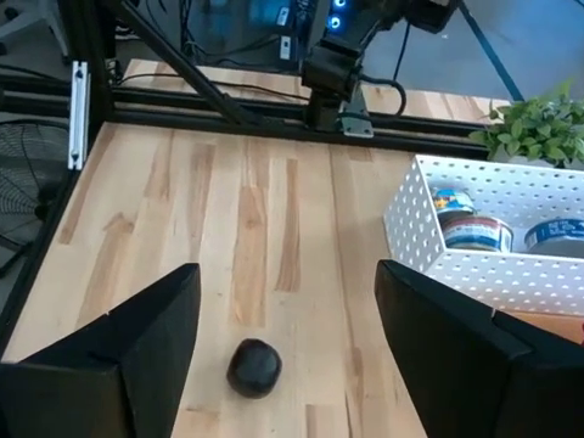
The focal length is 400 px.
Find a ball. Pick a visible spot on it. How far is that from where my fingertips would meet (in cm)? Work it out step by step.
Where the fingertips would meet: at (297, 285), depth ~ 10.9 cm
Ball: at (254, 366), depth ~ 38.8 cm
Ahead = object depth - fingertip depth = 38.8 - 10.9 = 27.9 cm
Right of the fingertips ~ -1.5 cm
Down from the fingertips ~ 12.7 cm
Distance = sqrt(ahead**2 + right**2 + down**2) = sqrt(27.9**2 + (-1.5)**2 + 12.7**2) = 30.7 cm
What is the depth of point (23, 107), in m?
0.639
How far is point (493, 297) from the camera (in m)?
0.470
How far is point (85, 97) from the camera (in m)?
0.573
